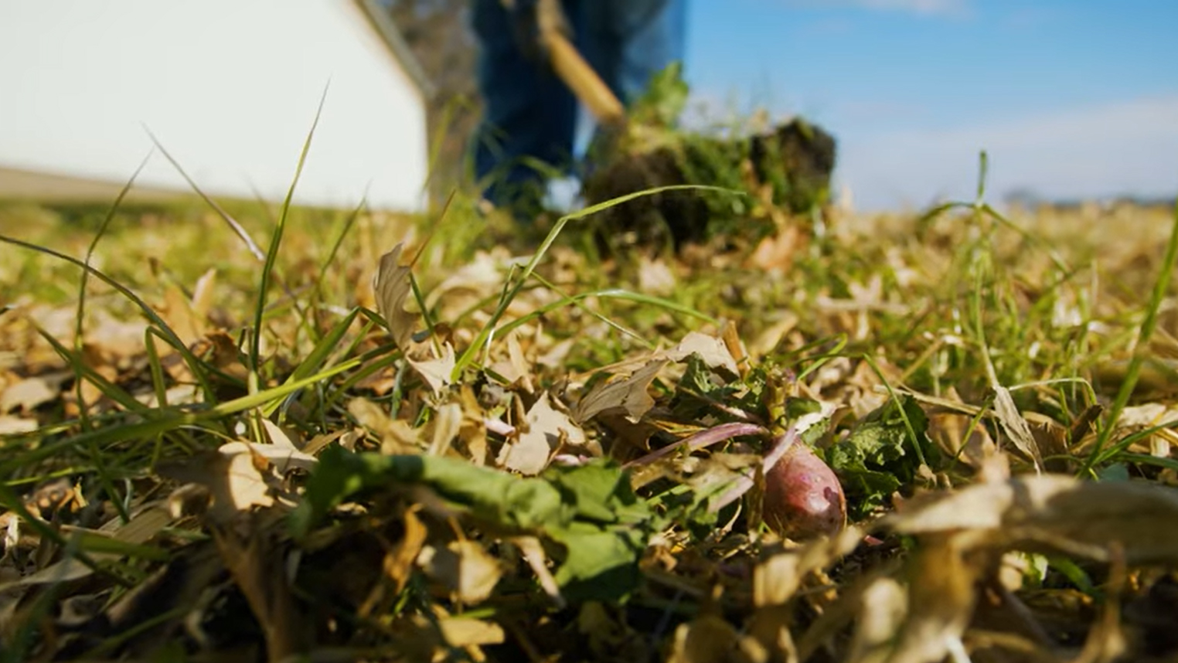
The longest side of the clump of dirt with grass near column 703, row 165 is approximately 27.3 cm.
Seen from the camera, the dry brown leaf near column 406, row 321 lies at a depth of 51.0 cm.
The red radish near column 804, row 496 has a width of 3.5 cm.
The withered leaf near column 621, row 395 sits 50.2 cm from the camera.
